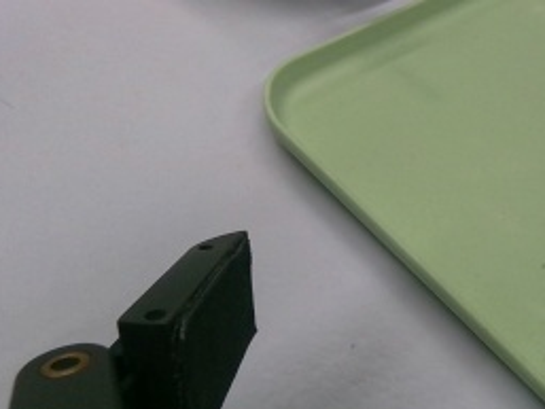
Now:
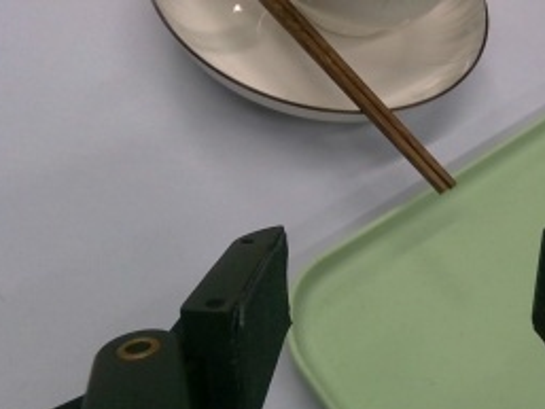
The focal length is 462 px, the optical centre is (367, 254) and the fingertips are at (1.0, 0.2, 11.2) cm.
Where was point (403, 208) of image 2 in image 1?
[372, 24]
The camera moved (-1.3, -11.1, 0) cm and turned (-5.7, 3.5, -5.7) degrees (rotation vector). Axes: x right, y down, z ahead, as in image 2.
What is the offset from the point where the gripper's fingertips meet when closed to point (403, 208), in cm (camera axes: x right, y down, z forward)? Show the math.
Match in image 1: (372, 24)
Lens distortion: small
With the camera's turn undone = (372, 24) rotated by (5.7, -3.5, 5.7) degrees = (370, -36)
Parallax in y = -36 - 208 = -244 px
Pixels from centre = -36 - 254 = -290 px
Depth = (focal length · move down - pixels from centre · move ahead) / parallax = (462 · (-11.1) - (-290) · 0) / (-244) = (-5128.2 - 0) / (-244) = -5128.2 / (-244) = 21.0 cm
Right of the camera = (x - centre x) · depth / focal length = (403 - 367) · 21.0 / 462 = 1.6 cm
Down from the camera = (y - centre y) · depth / focal length = (208 - 254) · 21.0 / 462 = -2.1 cm
From the fingertips = (right, down, depth) - fingertips = (1.6, -2.1, 21.0) - (1.0, 0.2, 11.2) = (0.6, -2.3, 9.8) cm
Between the fingers? no
